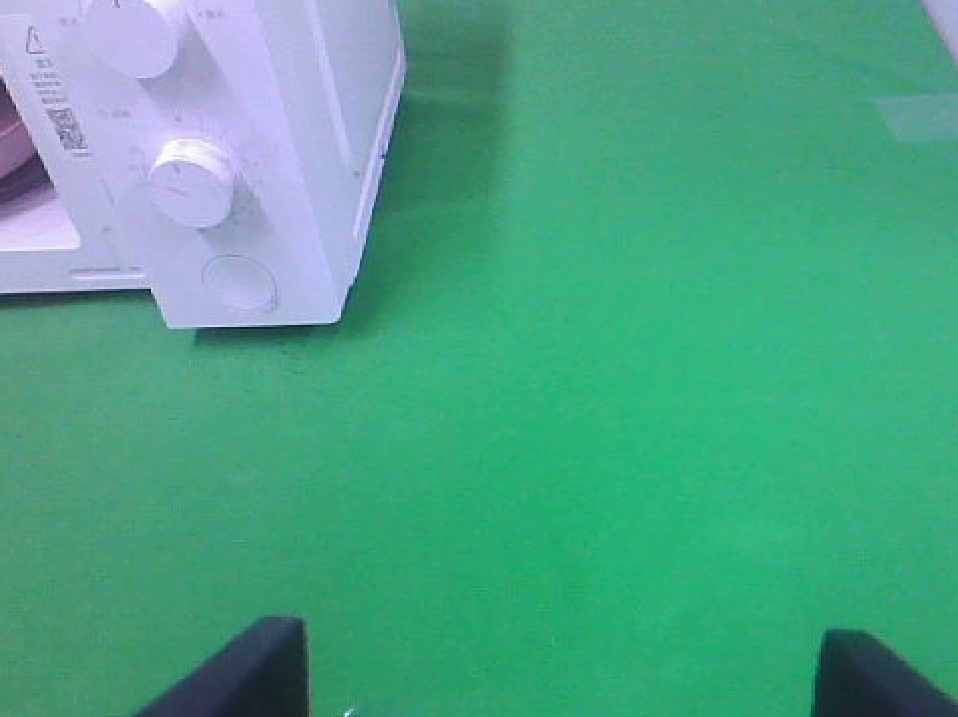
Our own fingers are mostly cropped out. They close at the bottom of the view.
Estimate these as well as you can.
Prompt: Robot self-check: advance 170 mm in gripper direction; still short of the green cloth @ (727,391)?
Response: Yes

Prompt: Which side of the fingers is the green cloth @ (727,391) on, and how far over (millimeters)? Tell me briefly.
Response: Maybe 87 mm to the right.

